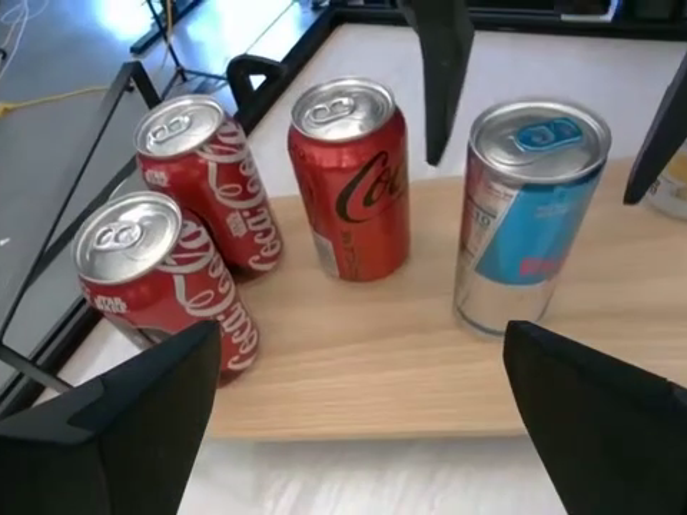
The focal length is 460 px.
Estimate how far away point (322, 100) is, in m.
0.25
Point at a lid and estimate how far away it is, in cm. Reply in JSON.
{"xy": [345, 108], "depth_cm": 24.3}
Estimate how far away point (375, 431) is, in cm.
25.8
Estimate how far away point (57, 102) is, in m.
2.43
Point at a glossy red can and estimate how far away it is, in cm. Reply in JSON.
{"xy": [195, 158], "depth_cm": 25.1}
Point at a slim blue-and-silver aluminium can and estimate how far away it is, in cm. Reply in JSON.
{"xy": [538, 145], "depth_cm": 18.3}
